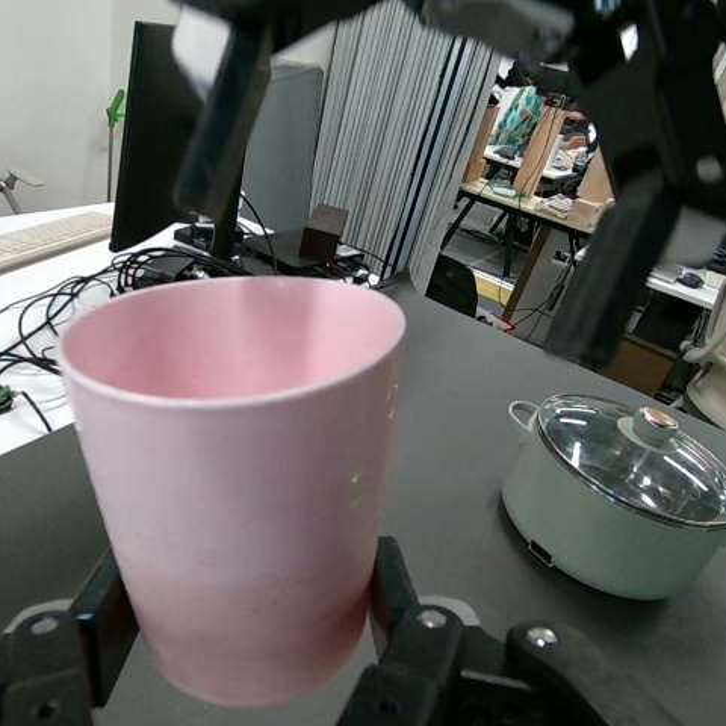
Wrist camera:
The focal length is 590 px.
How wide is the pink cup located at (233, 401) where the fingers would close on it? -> 5.5 cm.
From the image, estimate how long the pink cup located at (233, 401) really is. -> 9.4 cm.
